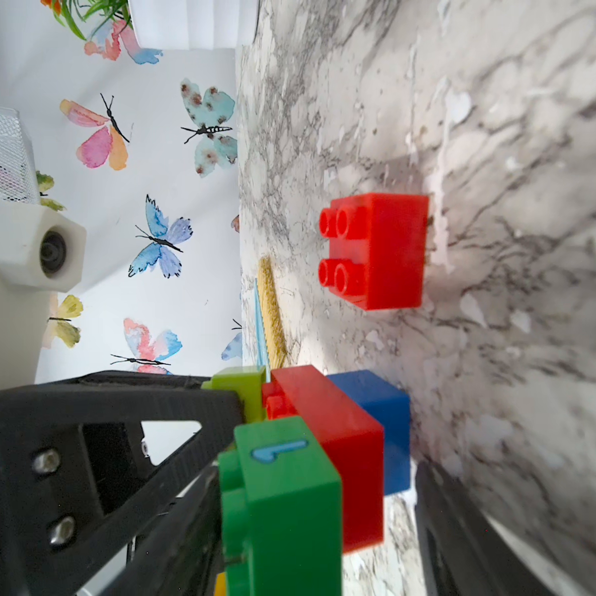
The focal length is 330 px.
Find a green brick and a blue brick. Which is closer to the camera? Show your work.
Green brick: at (280, 483), depth ≈ 6.8 cm
Blue brick: at (383, 400), depth ≈ 10.9 cm
Comparison: 6.8 < 10.9
Closer: green brick
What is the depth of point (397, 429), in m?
0.110
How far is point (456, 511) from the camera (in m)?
0.077
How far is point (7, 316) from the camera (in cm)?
12.2
